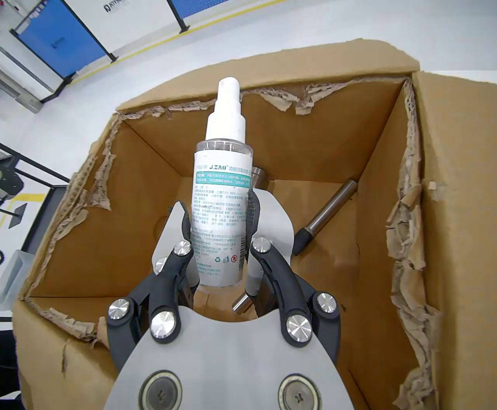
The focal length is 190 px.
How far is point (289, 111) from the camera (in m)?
0.174
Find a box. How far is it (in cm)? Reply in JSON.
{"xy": [330, 114], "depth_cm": 16.6}
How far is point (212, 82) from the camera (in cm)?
19.5
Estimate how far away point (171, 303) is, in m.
0.064
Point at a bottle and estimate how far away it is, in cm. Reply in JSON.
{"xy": [223, 158], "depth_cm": 10.8}
